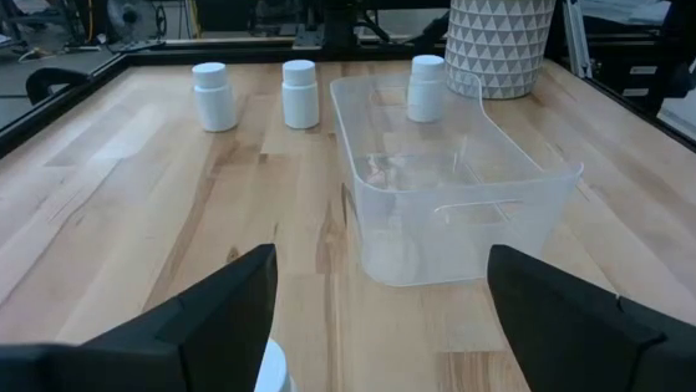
What's the camera's distance to the spot at (527, 275)?
About 3.4 inches
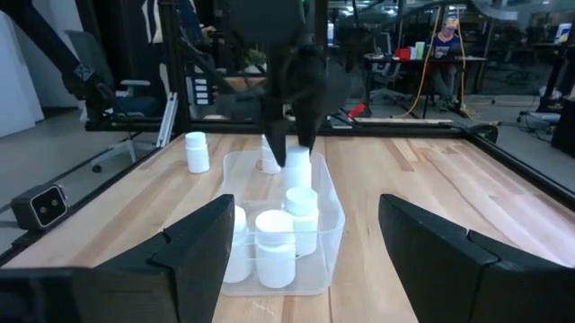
What's the camera's distance to the spot at (409, 178)?
About 20.2 inches
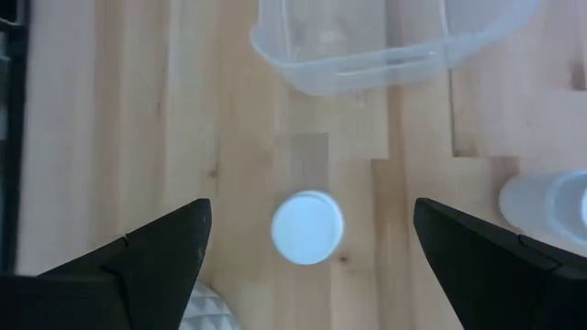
What's the camera's distance to the spot at (125, 35)?
About 10.0 inches
